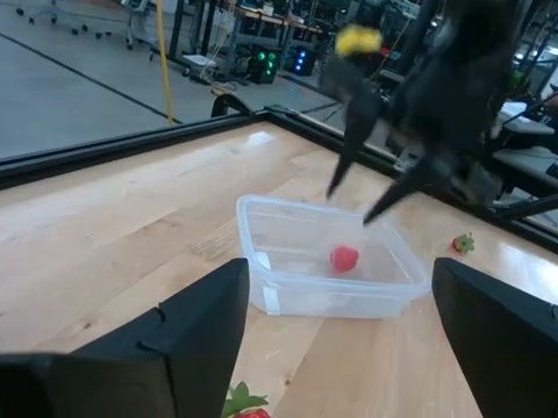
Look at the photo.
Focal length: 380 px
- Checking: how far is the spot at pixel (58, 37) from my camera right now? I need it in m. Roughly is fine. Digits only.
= 3.77
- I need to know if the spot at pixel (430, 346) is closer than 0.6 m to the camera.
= Yep
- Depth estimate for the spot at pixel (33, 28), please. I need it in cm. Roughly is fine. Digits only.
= 379
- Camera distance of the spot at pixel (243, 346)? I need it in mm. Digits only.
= 278
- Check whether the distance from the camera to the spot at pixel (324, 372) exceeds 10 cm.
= Yep
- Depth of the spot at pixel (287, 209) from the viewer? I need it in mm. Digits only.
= 376
